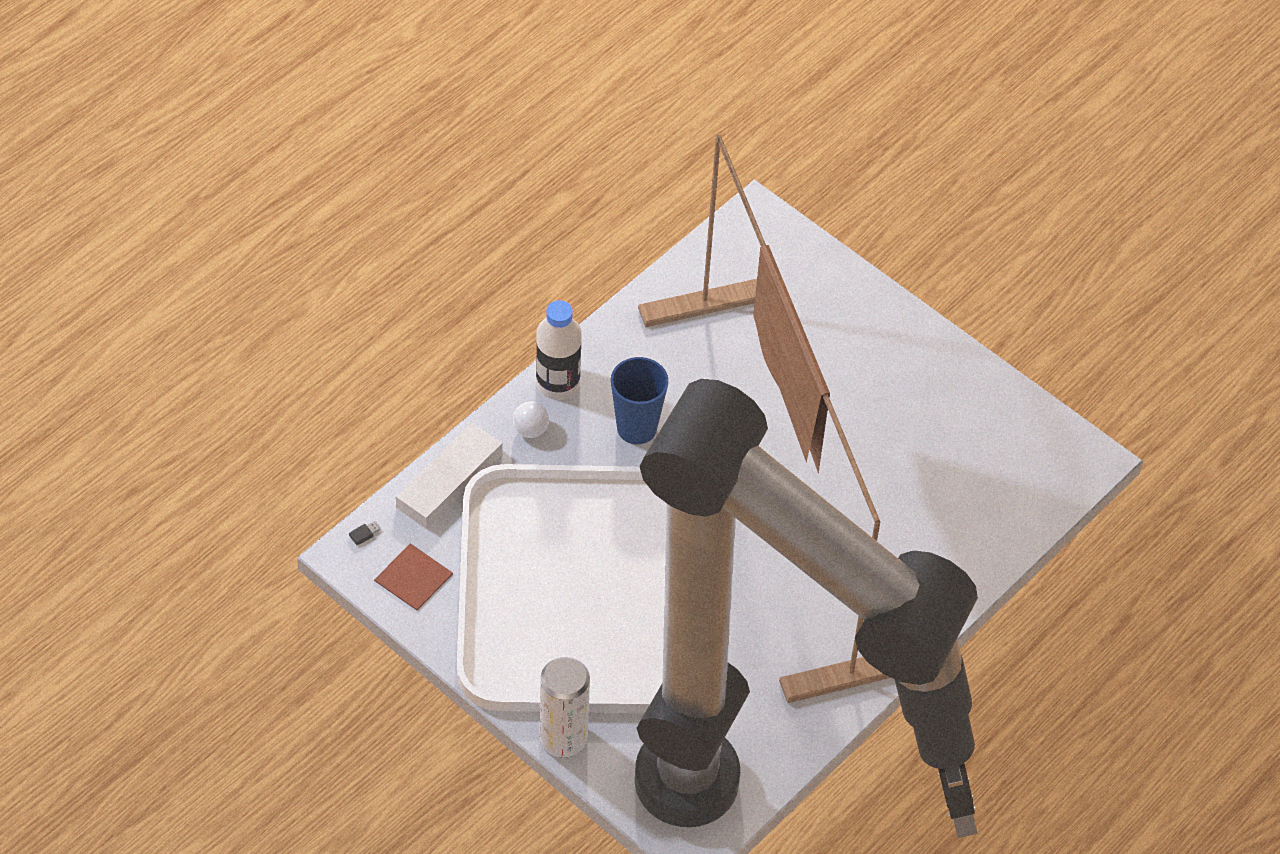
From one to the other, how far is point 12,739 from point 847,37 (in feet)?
5.795

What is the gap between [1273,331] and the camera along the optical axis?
4.664 m

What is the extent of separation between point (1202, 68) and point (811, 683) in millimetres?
1876

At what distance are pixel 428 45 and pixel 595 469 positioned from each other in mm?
1514

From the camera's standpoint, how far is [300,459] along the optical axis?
14.665ft

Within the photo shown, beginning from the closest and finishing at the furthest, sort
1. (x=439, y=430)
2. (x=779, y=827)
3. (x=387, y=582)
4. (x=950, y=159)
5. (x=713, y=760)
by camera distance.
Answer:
1. (x=713, y=760)
2. (x=387, y=582)
3. (x=779, y=827)
4. (x=439, y=430)
5. (x=950, y=159)

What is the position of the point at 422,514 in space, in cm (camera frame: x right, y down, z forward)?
(-25.0, 10.0, 355.7)

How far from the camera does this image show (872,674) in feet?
11.379

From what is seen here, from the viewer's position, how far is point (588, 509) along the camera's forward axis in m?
3.594

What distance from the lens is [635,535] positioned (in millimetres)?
3576

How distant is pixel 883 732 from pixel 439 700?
23.99 inches

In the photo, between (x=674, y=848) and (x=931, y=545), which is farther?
(x=931, y=545)

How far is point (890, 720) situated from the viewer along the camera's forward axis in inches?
167.41

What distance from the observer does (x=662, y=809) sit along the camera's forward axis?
3.341 meters

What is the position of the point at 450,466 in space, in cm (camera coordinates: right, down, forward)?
(-22.0, 4.6, 359.7)

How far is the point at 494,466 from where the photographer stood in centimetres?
360.4

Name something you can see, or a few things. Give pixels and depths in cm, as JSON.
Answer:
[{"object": "bottle", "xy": [558, 352], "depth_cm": 361.0}, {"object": "block", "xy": [448, 475], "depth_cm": 359.0}]

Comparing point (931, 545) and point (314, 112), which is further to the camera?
point (314, 112)
